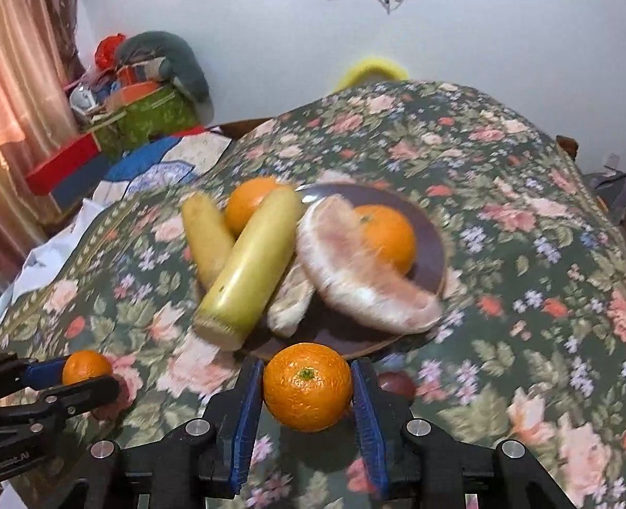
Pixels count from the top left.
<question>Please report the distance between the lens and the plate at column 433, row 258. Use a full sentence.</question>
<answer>The z-distance from the camera to the plate at column 433, row 258 is 22.3 cm.</answer>
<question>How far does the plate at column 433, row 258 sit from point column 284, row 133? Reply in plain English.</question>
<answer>Straight-line distance, point column 284, row 133 to the plate at column 433, row 258: 46.8 cm.</answer>
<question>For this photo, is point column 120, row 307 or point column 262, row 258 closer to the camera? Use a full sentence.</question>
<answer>When point column 120, row 307 and point column 262, row 258 are compared by distance to the camera, the closer is point column 262, row 258.</answer>
